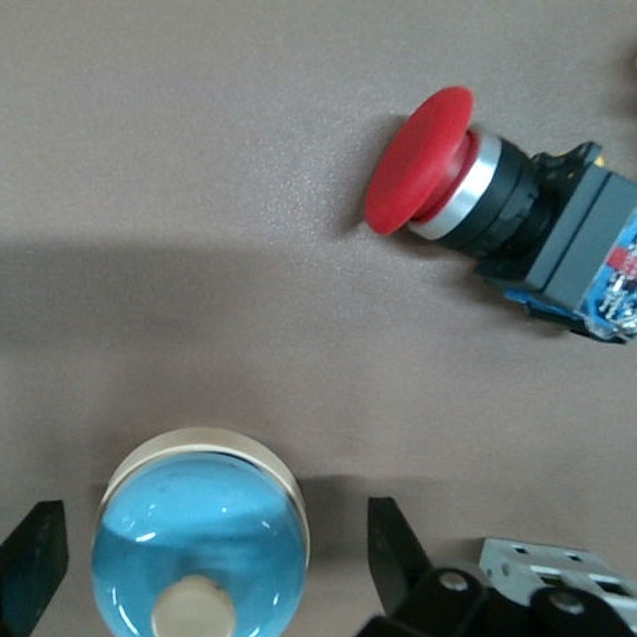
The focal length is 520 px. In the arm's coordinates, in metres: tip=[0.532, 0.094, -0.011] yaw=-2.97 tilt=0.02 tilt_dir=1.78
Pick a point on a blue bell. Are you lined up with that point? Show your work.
Blue bell: at (200, 548)
Going straight down, the gripper lands at: (216, 508)
Error right in the picture ≈ -0.001 m
Error up in the picture ≈ 0.010 m (as if seen from straight overhead; perspective puts the point's pixel below the landing spot)
Picture right, in the arm's axes = (cos(yaw), sin(yaw)) = (cos(-2.97), sin(-2.97)) = (-0.985, -0.171)
Picture up, in the arm's axes = (-sin(yaw), cos(yaw)) = (0.171, -0.985)
Move = error right × picture right + error up × picture up = -0.001 × (-0.985, -0.171) + 0.010 × (0.171, -0.985) = (0.003, -0.010) m
New position = tip + move = (0.532, 0.094) + (0.003, -0.010) = (0.535, 0.084) m
Length of the move = √(0.003² + (-0.010)²) = 0.010 m
Lined up (within 0.02 m)? 0.010 < 0.02, so yes
